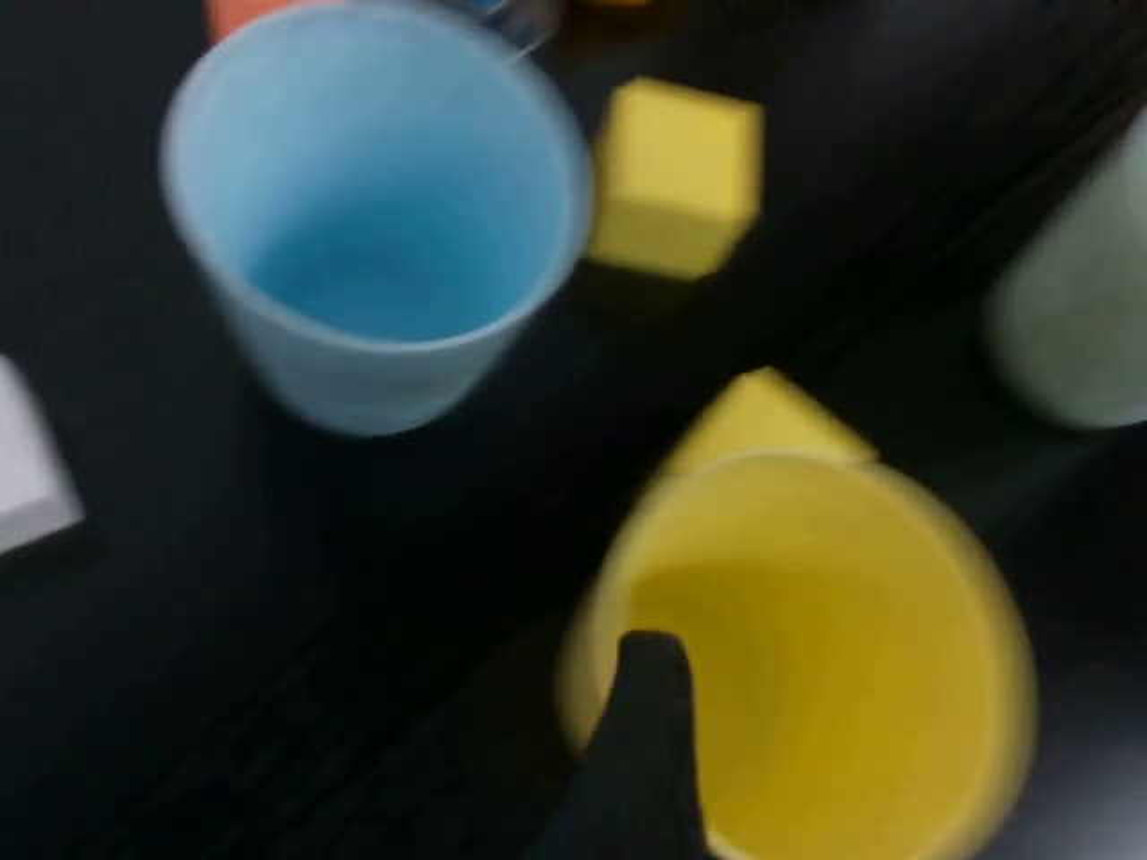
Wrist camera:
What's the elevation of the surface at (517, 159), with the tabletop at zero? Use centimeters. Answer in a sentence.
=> Relative to the tabletop, the height of the surface at (517, 159) is 8.5 cm.
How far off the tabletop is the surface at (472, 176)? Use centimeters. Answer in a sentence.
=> Measured up from the tabletop, the surface at (472, 176) is at 7.0 cm.
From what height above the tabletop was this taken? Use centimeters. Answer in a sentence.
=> The lens's height over the tabletop is 28.1 cm.
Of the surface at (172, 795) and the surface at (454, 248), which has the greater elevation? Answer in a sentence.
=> Of the surface at (172, 795) and the surface at (454, 248), the surface at (454, 248) is higher.
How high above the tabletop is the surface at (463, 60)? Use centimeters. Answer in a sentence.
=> Relative to the tabletop, the height of the surface at (463, 60) is 9.9 cm.
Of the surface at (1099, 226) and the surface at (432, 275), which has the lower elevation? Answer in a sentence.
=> The one that's lower is the surface at (432, 275).
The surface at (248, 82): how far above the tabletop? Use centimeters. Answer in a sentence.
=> Measured up from the tabletop, the surface at (248, 82) is at 10.1 cm.
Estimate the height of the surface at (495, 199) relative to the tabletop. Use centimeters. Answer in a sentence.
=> Measured up from the tabletop, the surface at (495, 199) is at 7.0 cm.
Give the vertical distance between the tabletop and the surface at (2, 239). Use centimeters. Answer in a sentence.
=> Measured up from the tabletop, the surface at (2, 239) is at 0.0 cm.
